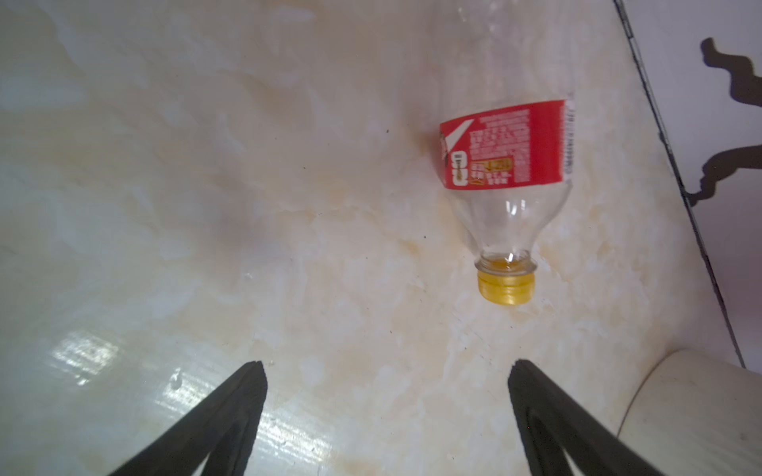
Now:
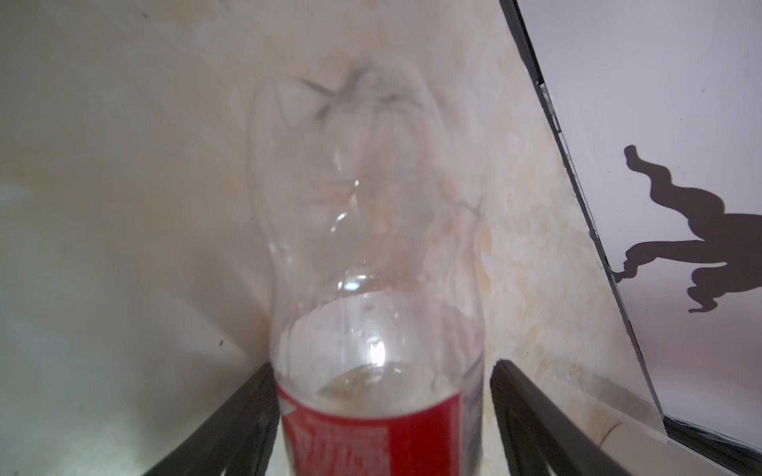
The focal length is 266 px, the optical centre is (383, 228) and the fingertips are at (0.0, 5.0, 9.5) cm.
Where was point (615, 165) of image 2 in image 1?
[691, 64]
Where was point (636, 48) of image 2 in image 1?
out of view
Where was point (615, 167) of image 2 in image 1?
[690, 67]
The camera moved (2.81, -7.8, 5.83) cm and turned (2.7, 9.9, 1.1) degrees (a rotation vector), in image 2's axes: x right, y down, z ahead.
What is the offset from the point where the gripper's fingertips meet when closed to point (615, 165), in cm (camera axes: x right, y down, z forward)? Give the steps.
In image 1: (691, 64)
Lens distortion: small, but non-square pixels can throw off triangulation
Estimated depth ≈ 22.3 cm
Right of the camera ≈ 19.5 cm
Down from the camera ≈ -5.0 cm
Offset = (right, down, depth) − fingertips = (19.5, -5.0, 22.3) − (0.0, 5.0, 9.5) = (19.5, -10.0, 12.8) cm
Between the fingers? no
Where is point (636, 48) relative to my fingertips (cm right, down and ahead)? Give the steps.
In image 1: out of view, so can't triangulate
Estimated depth ≈ 16.3 cm
Right of the camera ≈ 15.6 cm
Down from the camera ≈ -10.3 cm
Offset = (right, down, depth) − fingertips = (15.6, -10.3, 16.3) − (0.0, 5.0, 9.5) = (15.6, -15.3, 6.8) cm
Between the fingers? no
